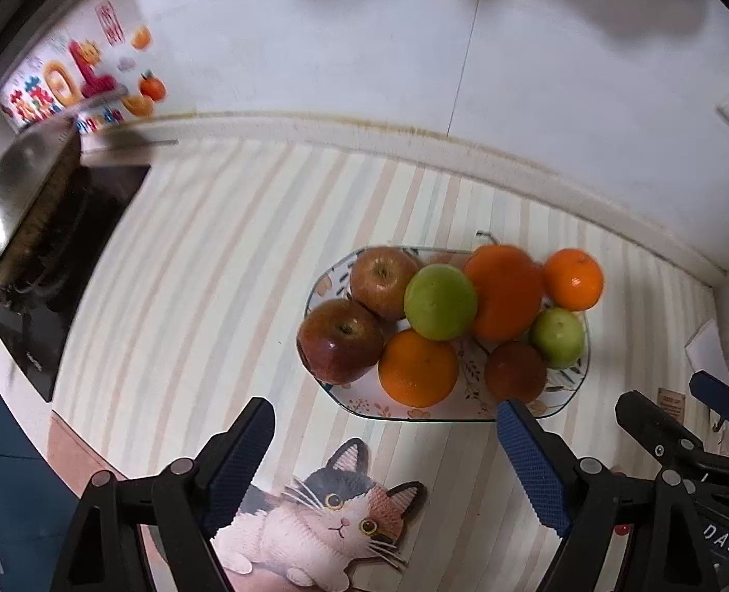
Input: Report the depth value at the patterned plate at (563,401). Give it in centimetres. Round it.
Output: ~24 centimetres
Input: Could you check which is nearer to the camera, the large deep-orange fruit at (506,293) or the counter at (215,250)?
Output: the large deep-orange fruit
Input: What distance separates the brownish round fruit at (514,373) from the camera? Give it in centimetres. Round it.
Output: ~23 centimetres
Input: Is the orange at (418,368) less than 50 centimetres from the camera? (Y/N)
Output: Y
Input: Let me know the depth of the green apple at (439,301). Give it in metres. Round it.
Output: ~0.20 metres
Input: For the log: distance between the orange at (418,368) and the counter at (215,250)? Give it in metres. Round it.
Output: ~0.26 metres
